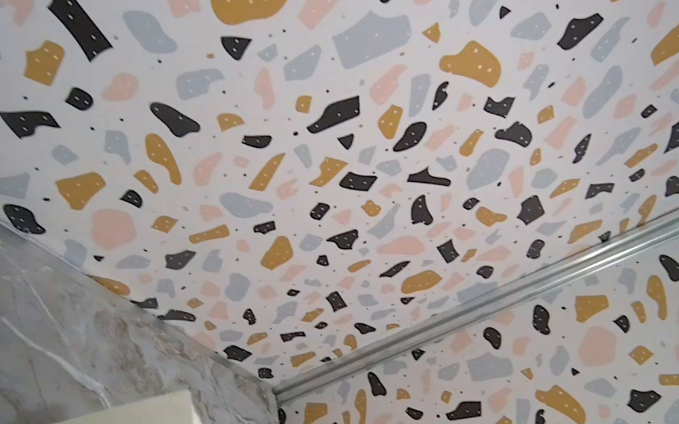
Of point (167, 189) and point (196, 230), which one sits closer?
point (167, 189)

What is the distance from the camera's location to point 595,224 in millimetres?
801

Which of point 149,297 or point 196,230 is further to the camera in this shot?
point 149,297

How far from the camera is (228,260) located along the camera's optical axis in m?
0.656

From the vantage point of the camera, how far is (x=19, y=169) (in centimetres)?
48.7

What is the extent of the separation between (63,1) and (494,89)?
0.415 m

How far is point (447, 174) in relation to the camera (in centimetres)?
64.4

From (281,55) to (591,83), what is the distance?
13.90 inches

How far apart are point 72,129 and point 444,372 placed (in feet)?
2.206

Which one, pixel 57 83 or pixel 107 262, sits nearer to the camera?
pixel 57 83

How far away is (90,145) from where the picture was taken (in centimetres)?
49.1

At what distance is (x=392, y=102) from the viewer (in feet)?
1.803

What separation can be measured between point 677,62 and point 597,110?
8.8 cm

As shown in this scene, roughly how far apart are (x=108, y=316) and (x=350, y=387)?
1.597 ft

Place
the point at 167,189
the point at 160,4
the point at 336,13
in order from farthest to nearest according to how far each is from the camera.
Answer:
1. the point at 167,189
2. the point at 336,13
3. the point at 160,4

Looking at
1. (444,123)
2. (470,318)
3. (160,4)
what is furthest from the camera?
(470,318)

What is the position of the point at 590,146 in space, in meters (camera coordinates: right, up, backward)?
(0.316, 0.071, -0.675)

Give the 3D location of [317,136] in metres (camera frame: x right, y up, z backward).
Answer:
(-0.025, 0.070, -0.555)

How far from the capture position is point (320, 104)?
0.528 metres

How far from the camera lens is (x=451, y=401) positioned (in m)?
0.831

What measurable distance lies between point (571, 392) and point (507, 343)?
11.9 centimetres

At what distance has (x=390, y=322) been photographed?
2.854ft

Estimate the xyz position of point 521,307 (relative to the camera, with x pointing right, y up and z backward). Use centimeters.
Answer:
(31.0, -15.9, -86.5)
